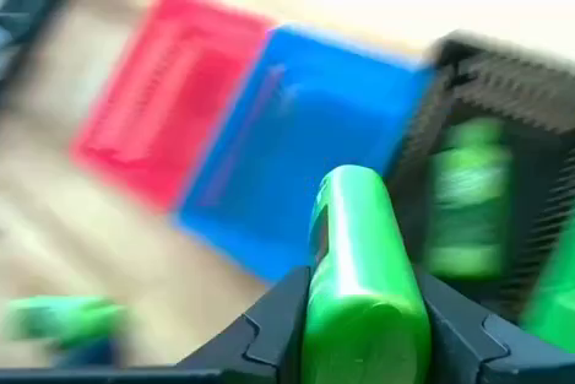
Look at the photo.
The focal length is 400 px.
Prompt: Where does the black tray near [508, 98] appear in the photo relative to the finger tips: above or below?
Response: above

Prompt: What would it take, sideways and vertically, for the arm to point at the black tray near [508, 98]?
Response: right by 10.6 centimeters / up by 4.0 centimeters

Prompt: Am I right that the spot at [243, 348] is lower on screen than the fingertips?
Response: yes

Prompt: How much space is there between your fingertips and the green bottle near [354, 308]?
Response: 3.8 centimeters

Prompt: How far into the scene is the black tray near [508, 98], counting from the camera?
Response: 25.0 centimeters

